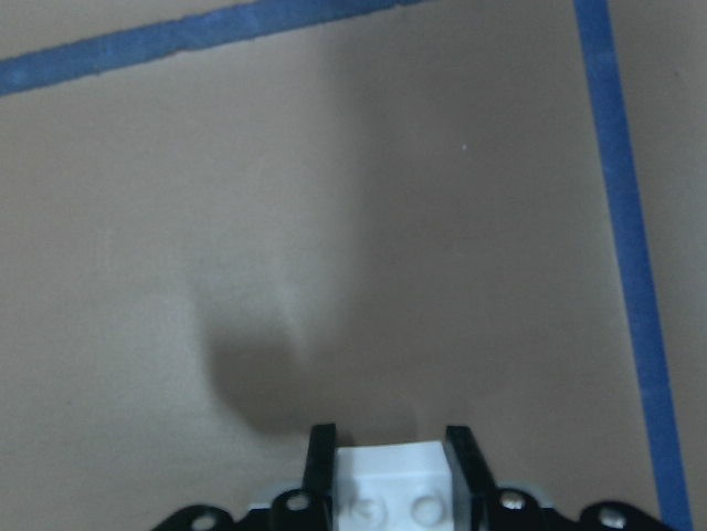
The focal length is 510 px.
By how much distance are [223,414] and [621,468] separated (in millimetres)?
135

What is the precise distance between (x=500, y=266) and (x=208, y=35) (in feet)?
0.38

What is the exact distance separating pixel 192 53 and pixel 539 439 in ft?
0.54

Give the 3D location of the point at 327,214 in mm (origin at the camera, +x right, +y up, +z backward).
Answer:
(-9, 17, -160)

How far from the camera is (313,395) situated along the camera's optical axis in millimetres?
167

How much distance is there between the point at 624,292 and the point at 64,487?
0.19 metres

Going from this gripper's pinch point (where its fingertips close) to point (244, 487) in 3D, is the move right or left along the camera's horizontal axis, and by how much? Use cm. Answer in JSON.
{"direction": "left", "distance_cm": 4.9}

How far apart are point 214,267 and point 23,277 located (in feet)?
0.19

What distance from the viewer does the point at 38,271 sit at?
0.522 ft

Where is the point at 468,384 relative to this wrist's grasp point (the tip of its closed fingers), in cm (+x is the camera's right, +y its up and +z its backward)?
(2.5, 1.9, -0.8)

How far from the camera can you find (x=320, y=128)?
0.16 m

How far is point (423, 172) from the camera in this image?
16.0 cm

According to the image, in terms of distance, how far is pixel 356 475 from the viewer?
5.43 inches

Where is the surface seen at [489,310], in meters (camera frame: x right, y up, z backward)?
(0.043, -0.014, -0.166)

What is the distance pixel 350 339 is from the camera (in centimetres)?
16.5

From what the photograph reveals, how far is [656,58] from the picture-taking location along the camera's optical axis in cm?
15.9

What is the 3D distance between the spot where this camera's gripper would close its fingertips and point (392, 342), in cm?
3.4

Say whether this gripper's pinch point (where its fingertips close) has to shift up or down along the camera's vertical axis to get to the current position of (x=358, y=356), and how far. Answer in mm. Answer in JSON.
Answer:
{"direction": "up", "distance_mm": 29}

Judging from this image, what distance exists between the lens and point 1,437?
16.5cm

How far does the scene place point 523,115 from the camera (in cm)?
15.9

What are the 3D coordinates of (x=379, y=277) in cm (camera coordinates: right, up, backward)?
(0.7, -0.3, -16.3)

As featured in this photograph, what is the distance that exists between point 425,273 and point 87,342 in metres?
0.11
